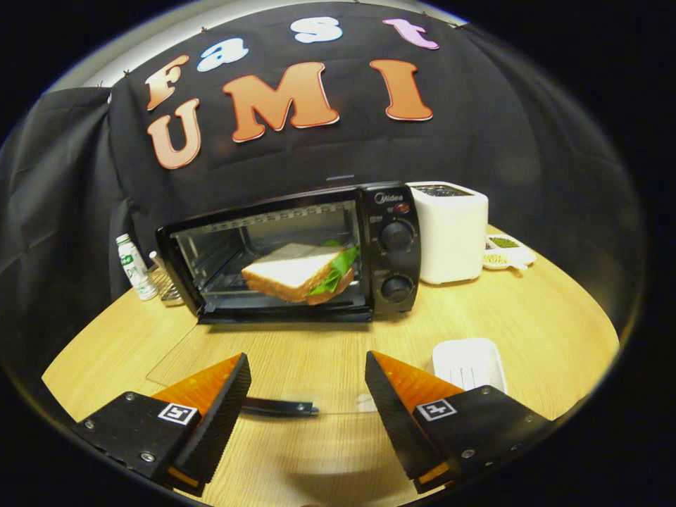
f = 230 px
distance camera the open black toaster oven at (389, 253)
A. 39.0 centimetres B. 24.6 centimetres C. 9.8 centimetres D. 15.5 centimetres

B

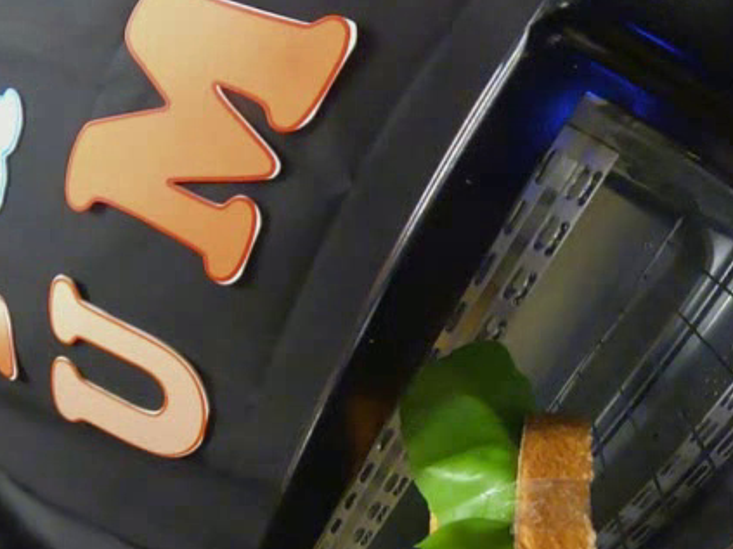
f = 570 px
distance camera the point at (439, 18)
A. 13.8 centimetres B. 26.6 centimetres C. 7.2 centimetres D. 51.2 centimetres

D

